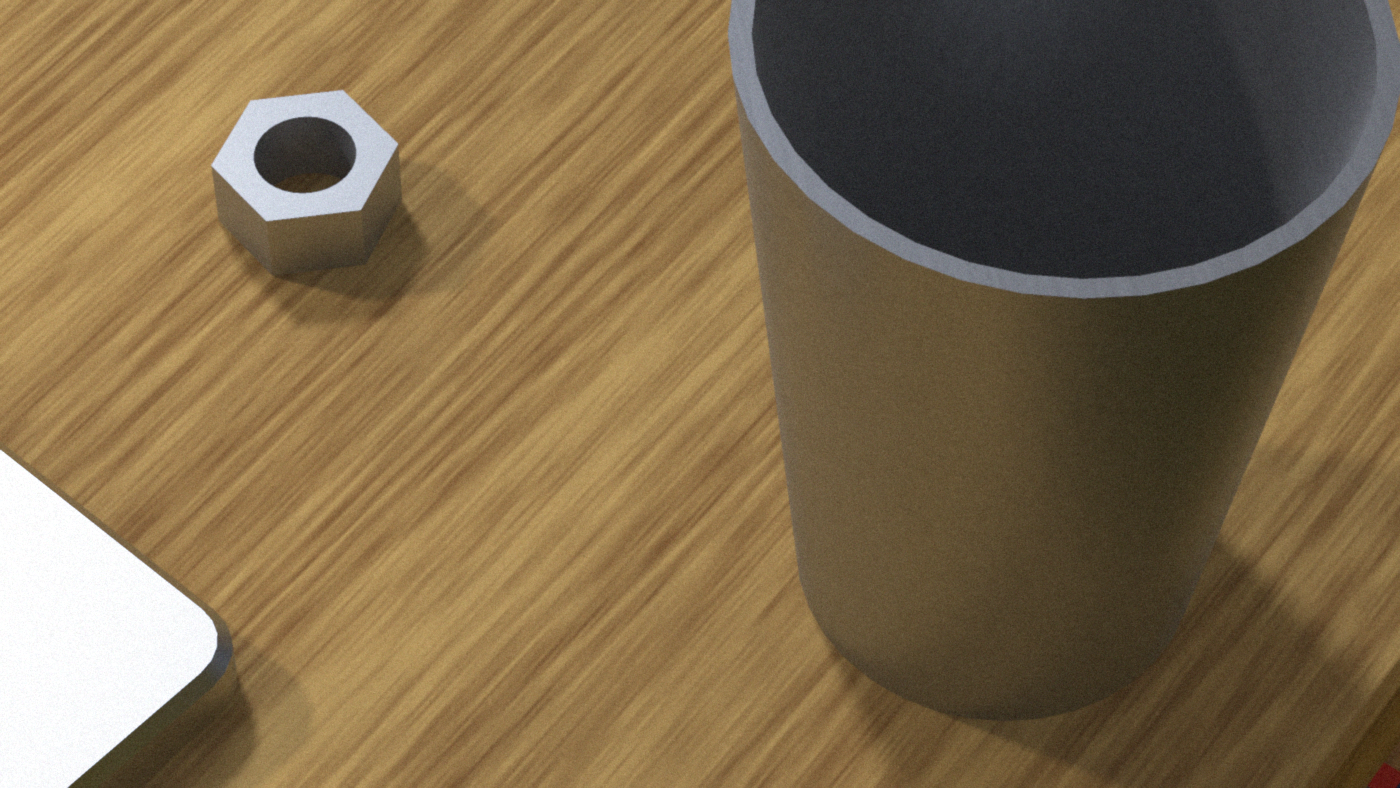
Estimate how far from the lens the point at x=982, y=711 is. 53.4 cm
Out of the nut at x=298, y=149 and the point at x=921, y=266, which is closer in? the point at x=921, y=266
Order the point at x=129, y=572 and the cup at x=1014, y=405 by distance to the camera: which is closest? the cup at x=1014, y=405
what is distance of the point at x=1101, y=784 to the camera 53.0 cm
Report the point-to-point distance between the point at x=1101, y=784 and the nut at x=298, y=149. 16.8 cm
